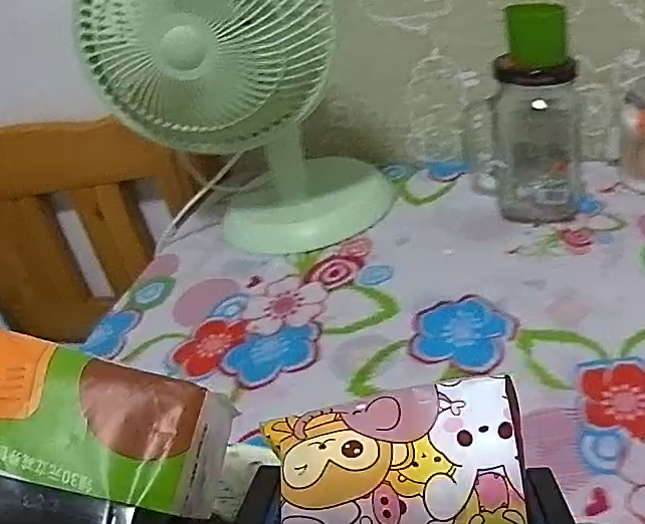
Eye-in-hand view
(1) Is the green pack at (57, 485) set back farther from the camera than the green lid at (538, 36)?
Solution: No
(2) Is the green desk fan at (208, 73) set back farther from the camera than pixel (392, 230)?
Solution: No
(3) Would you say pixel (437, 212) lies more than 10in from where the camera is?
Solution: Yes
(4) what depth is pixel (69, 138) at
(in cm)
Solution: I'd estimate 75.7cm.
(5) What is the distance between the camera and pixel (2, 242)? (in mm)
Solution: I'd estimate 912mm.
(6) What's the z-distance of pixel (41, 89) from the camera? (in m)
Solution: 0.765m.
